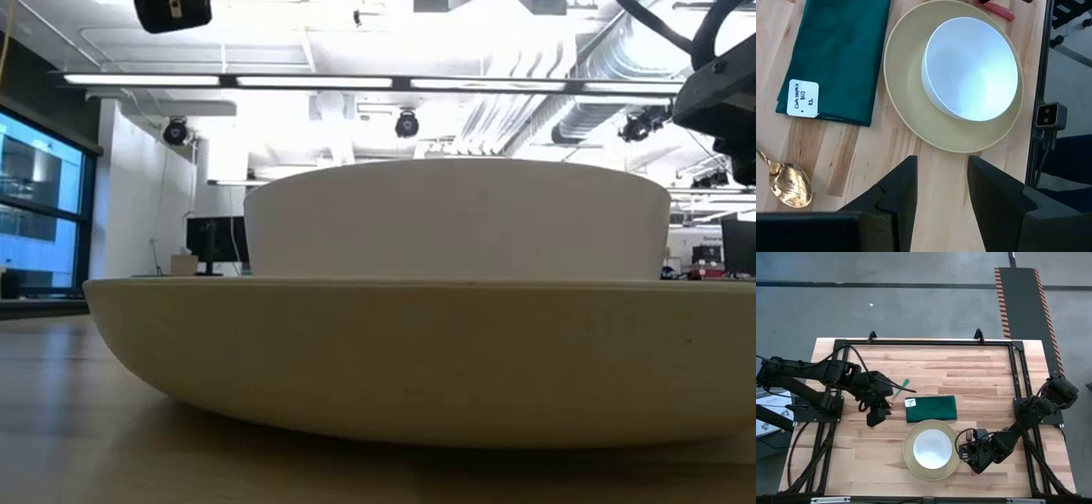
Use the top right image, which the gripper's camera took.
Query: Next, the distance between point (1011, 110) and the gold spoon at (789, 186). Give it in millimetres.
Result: approx 360 mm
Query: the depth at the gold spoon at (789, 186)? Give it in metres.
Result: Maybe 0.280 m.
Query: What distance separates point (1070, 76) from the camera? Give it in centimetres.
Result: Maybe 176.0 cm.
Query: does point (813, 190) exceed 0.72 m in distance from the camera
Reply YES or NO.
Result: NO
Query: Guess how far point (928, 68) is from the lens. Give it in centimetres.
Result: The camera is 36.8 cm from point (928, 68).
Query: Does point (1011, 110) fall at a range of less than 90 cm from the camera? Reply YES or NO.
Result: YES
